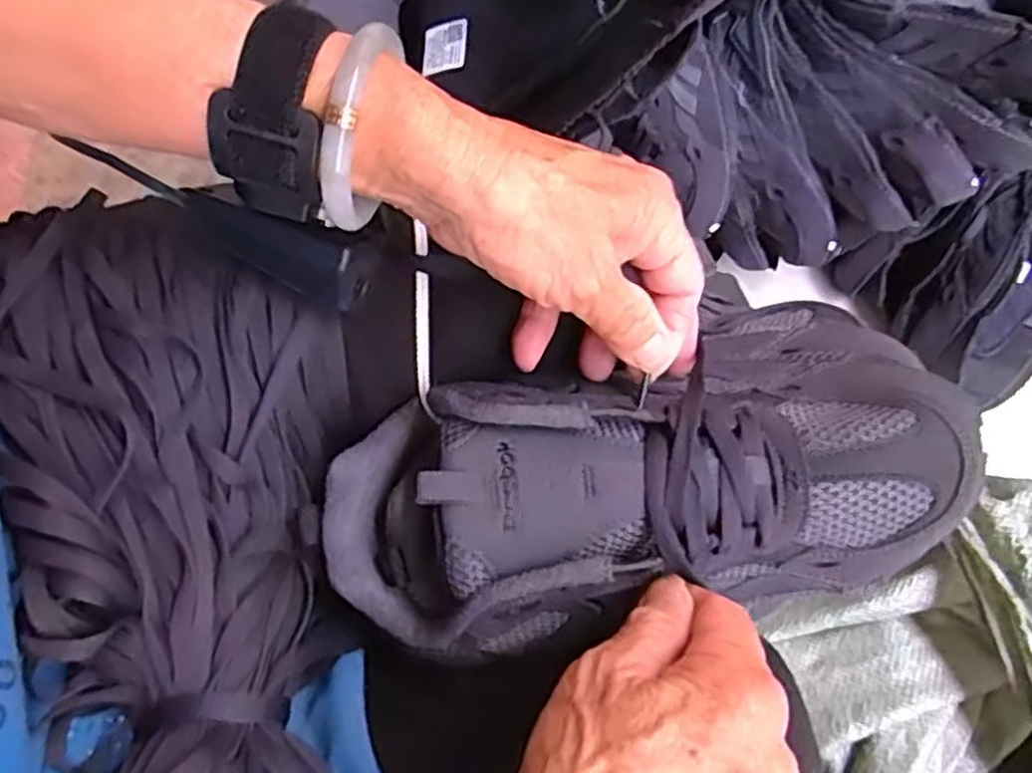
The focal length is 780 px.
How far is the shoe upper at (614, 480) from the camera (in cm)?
31.2
